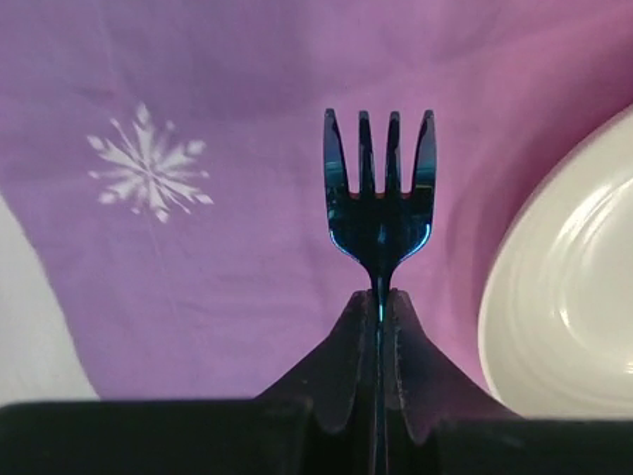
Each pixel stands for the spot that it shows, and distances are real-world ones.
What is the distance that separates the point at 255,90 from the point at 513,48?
0.09 m

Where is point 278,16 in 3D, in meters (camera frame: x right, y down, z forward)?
(-0.011, -0.067, 0.169)

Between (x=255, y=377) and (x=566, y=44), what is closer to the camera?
(x=566, y=44)

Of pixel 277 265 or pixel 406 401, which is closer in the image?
pixel 406 401

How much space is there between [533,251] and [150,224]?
0.485 feet

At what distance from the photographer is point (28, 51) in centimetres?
17.9

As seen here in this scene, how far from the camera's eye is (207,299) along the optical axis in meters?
0.23

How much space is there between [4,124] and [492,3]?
16.3cm

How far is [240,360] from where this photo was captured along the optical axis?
253 mm

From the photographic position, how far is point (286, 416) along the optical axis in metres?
0.04

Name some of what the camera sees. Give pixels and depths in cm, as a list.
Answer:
- blue fork [379,224]: 12.5 cm

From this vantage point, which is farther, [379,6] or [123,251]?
[123,251]

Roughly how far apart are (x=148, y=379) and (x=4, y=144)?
0.12 meters

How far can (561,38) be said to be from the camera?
0.550 feet

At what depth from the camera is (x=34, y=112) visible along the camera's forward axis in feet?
0.62

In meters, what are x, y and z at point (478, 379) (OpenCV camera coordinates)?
(0.078, 0.068, 0.257)

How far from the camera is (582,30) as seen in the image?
166 millimetres

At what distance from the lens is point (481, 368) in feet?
0.82
